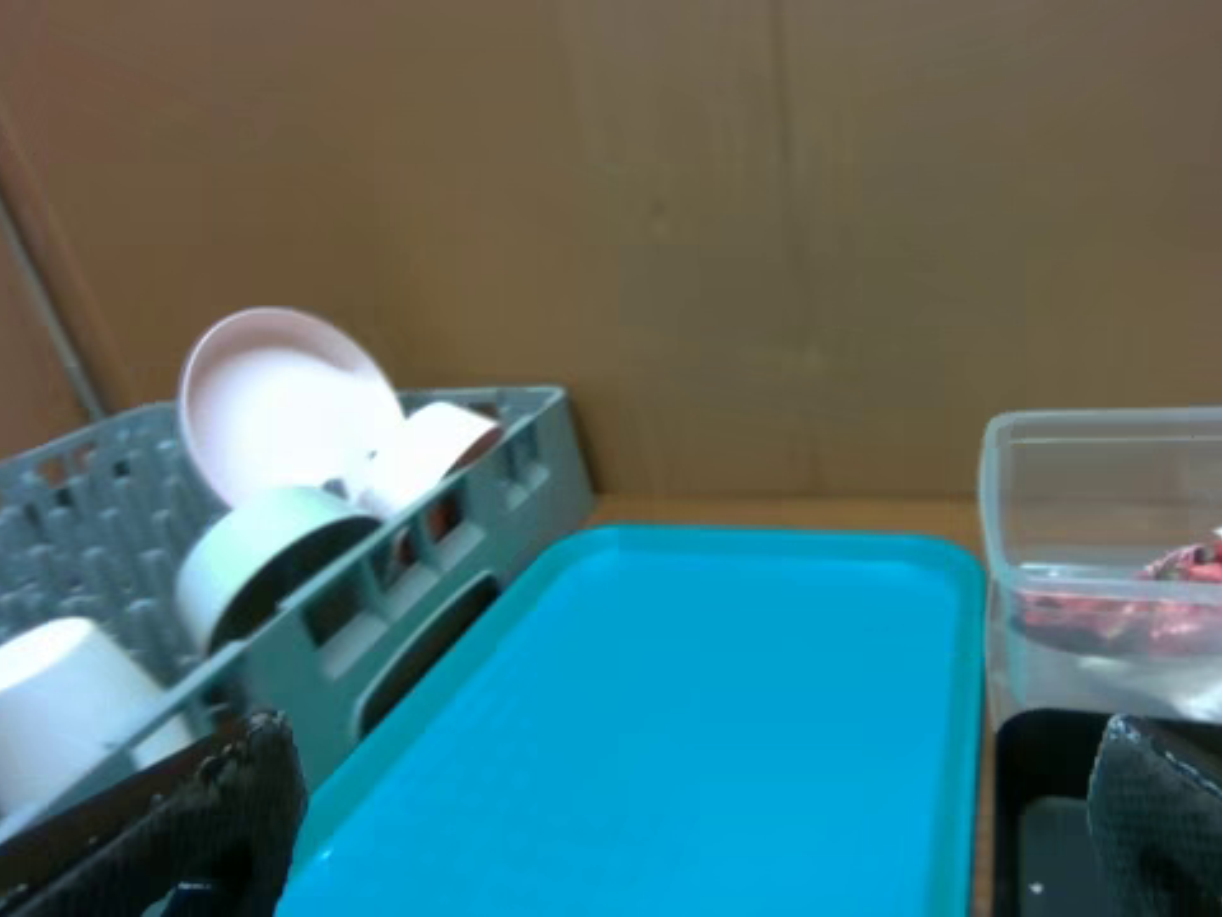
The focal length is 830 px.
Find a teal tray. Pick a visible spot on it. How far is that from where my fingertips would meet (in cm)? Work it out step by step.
Where the fingertips would meet: at (691, 758), depth ≈ 9.5 cm
Teal tray: at (681, 742), depth ≈ 41.9 cm
Ahead = object depth - fingertip depth = 41.9 - 9.5 = 32.4 cm
Right of the fingertips ≈ -0.6 cm
Down from the fingertips ≈ 11.1 cm
Straight-line distance = √(ahead² + right² + down²) = √(32.4² + (-0.6)² + 11.1²) = 34.3 cm
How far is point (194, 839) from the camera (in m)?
0.076
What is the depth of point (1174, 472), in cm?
47.0
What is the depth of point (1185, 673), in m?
0.325
